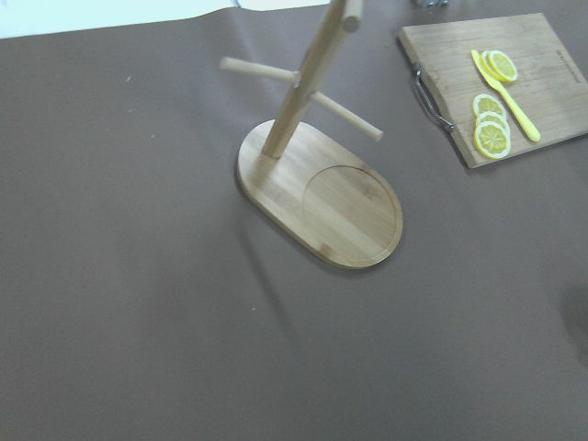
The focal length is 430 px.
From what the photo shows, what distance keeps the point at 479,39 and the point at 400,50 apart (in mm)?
148

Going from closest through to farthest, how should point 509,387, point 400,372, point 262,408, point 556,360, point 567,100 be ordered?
point 262,408, point 400,372, point 509,387, point 556,360, point 567,100

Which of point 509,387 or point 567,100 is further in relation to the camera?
point 567,100

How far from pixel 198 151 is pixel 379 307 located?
0.269m

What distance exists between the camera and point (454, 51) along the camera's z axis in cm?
65.6

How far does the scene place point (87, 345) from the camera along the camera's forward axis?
0.380m

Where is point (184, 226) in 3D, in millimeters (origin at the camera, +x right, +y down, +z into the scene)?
(-115, 4, 447)

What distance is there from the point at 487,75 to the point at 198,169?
0.466 meters

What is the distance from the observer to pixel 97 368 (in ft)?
1.234

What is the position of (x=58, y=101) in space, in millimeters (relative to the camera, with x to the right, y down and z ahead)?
(-253, -130, 457)

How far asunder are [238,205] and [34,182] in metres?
0.202

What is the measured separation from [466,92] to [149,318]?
0.533 m

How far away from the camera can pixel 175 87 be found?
0.506 meters

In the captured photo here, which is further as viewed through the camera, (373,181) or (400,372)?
(373,181)

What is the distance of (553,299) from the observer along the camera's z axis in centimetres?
55.6

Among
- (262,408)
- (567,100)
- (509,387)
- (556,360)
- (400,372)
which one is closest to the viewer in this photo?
(262,408)

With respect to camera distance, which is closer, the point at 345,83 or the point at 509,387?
the point at 509,387

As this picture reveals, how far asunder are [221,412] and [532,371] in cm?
36.8

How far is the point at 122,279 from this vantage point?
41.0 cm

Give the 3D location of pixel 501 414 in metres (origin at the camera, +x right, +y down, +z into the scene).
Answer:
(0.230, 0.213, 0.474)

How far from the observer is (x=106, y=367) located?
0.379 metres

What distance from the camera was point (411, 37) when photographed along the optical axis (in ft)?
2.097

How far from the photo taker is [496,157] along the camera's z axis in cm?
59.0
